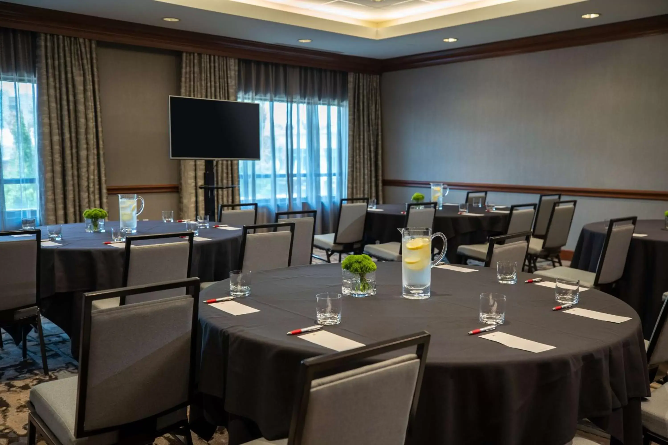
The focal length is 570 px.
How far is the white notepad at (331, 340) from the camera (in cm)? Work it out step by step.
Opposite edges: (297, 336), (364, 344)
Real size across the view ≈ 21.7 cm
Apparent size = √((364 − 297)² + (344 − 336)²) = 67 px
Depth = focal length × real size ÷ apparent size = 570 × 21.7 ÷ 67 = 184.6 cm
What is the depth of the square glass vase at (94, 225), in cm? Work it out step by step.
Opposite edges: (85, 225), (104, 225)
Real size across the view ≈ 14.3 cm
Apparent size = 104 − 85 = 19 px
Depth = focal length × real size ÷ apparent size = 570 × 14.3 ÷ 19 = 429.0 cm
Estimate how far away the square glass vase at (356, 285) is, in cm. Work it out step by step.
Opposite edges: (342, 283), (376, 283)
Real size across the view ≈ 14.2 cm
Apparent size = 376 − 342 = 34 px
Depth = focal length × real size ÷ apparent size = 570 × 14.2 ÷ 34 = 238.1 cm
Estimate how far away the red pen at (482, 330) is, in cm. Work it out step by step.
Opposite edges: (467, 333), (497, 325)
Real size across the view ≈ 10.1 cm
Apparent size = √((497 − 467)² + (333 − 325)²) = 31 px
Depth = focal length × real size ÷ apparent size = 570 × 10.1 ÷ 31 = 185.7 cm
